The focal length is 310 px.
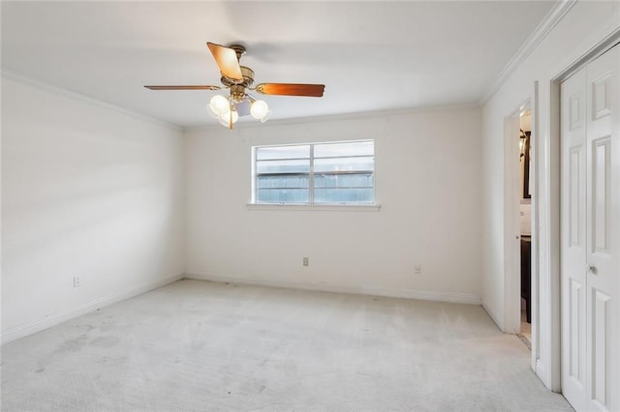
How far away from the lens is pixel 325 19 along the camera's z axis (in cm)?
195

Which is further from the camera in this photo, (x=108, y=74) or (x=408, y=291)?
(x=408, y=291)

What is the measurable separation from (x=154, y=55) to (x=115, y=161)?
1893 mm

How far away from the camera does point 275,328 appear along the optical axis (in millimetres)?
3045

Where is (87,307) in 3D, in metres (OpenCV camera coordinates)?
(-2.50, 1.14, 3.45)

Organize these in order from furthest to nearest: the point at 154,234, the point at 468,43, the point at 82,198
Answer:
the point at 154,234 > the point at 82,198 > the point at 468,43

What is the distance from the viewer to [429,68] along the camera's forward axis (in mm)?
2678

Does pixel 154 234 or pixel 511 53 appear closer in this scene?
pixel 511 53

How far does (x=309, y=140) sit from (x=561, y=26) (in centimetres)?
292

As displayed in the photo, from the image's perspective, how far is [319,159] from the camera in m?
4.43

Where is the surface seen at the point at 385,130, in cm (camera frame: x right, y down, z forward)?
(98, -99, 401)

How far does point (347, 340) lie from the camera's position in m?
2.76

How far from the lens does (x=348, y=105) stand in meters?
3.73

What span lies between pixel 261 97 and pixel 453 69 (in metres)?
1.97

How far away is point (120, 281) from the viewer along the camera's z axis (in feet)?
12.7

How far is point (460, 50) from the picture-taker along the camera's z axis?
7.75 feet

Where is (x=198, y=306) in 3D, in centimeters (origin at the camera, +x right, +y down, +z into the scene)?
(-134, 120, 367)

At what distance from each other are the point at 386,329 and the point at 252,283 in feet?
7.44

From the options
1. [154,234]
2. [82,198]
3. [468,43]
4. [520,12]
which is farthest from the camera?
[154,234]

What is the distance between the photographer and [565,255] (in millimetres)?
1939

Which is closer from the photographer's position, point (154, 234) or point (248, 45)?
point (248, 45)

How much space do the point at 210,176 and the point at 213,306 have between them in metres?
2.06

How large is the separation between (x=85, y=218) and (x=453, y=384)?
3.92 meters
